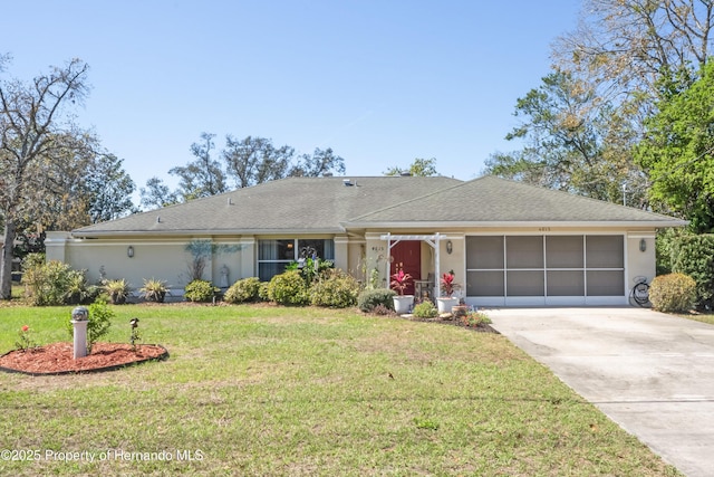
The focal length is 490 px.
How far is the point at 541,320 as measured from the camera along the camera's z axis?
1201 centimetres

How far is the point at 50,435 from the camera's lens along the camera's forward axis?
182 inches

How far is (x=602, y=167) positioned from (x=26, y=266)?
92.3ft

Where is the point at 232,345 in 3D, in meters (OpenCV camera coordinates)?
(-2.25, 1.93, 8.83)

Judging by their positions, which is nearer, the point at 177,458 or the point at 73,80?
the point at 177,458

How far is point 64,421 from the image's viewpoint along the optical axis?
4.97m

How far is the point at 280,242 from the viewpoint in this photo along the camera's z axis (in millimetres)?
17562

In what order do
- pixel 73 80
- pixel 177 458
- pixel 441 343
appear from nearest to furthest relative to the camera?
pixel 177 458, pixel 441 343, pixel 73 80

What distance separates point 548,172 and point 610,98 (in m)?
12.1

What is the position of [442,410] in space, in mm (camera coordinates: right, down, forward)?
(924, 1860, 5293)

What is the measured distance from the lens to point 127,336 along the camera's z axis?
380 inches

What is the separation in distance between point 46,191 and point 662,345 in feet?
71.4

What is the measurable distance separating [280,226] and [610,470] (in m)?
14.0

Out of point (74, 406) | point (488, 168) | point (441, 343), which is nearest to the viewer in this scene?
point (74, 406)

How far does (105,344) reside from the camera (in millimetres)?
8422

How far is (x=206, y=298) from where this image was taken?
1611 centimetres

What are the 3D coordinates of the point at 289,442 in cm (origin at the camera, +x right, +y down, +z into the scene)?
(-62, 186, 446)

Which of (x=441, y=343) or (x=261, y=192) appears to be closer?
(x=441, y=343)

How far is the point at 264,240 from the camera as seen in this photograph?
17516 millimetres

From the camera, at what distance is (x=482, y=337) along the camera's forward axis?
9.64 metres

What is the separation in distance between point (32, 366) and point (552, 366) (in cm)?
766

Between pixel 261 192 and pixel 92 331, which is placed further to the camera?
pixel 261 192

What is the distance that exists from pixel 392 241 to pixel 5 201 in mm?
15135
